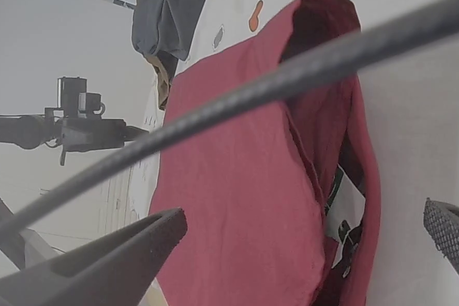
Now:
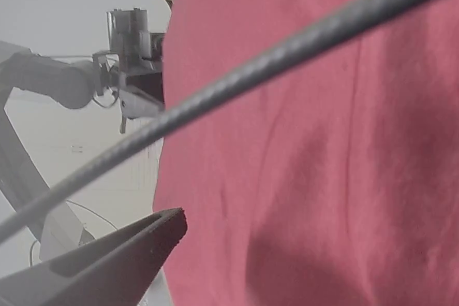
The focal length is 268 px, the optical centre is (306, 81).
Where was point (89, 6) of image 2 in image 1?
[69, 52]
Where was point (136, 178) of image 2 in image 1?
[101, 229]
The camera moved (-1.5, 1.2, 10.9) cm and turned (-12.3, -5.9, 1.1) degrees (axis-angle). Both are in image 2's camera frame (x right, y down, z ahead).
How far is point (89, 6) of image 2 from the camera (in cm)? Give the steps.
In image 1: (69, 52)
Lens distortion: too large to triangulate
Estimated depth ≈ 239.6 cm
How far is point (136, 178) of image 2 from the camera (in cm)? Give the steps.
In image 1: (101, 229)
Lens distortion: too large to triangulate
Estimated depth ≈ 228.0 cm
